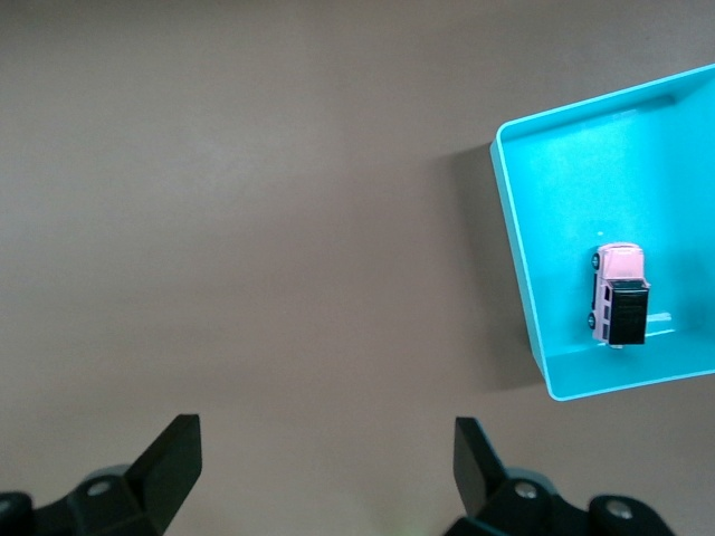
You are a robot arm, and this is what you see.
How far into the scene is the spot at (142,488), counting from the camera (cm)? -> Around 11.3 cm.
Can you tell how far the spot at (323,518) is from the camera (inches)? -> Around 26.0 in.
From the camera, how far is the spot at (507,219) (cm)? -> Around 52.6 cm.
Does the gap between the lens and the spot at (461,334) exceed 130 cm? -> No.
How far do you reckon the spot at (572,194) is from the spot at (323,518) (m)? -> Around 0.589 m.
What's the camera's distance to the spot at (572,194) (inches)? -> Around 21.3 in.
